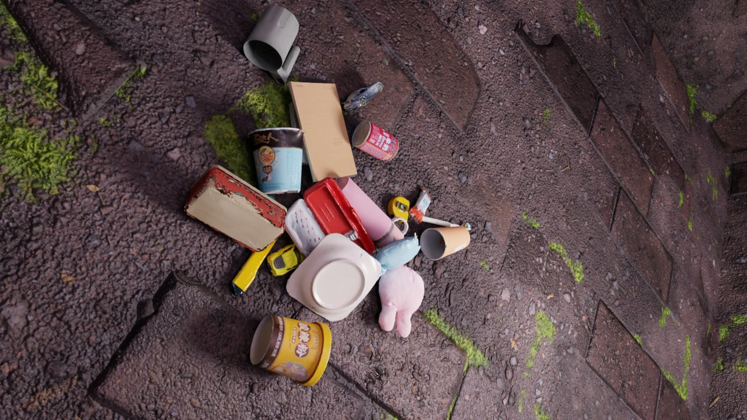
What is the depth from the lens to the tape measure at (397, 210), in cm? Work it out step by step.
Opposite edges: (403, 197), (404, 219)
True size across the line of sight ~ 5.4 cm
Size in the image = sqrt((404 - 403)**2 + (219 - 197)**2) = 22 px
Focal length ~ 540 px
Depth = focal length * true size / size in the image = 540 * 5.4 / 22 = 132.5 cm
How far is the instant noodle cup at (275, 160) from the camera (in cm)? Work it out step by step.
Opposite edges: (275, 127), (275, 194)
True size across the line of sight ~ 13.0 cm
Size in the image = 194 - 127 = 67 px
Depth = focal length * true size / size in the image = 540 * 13.0 / 67 = 104.8 cm
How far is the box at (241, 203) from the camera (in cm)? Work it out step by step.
Opposite edges: (194, 184), (278, 237)
True size across the line of sight ~ 17.8 cm
Size in the image = sqrt((278 - 194)**2 + (237 - 184)**2) = 99 px
Depth = focal length * true size / size in the image = 540 * 17.8 / 99 = 97.1 cm
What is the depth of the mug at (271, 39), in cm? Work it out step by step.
Opposite edges: (294, 14), (260, 68)
True size across the line of sight ~ 13.1 cm
Size in the image = sqrt((294 - 260)**2 + (68 - 14)**2) = 64 px
Depth = focal length * true size / size in the image = 540 * 13.1 / 64 = 110.5 cm
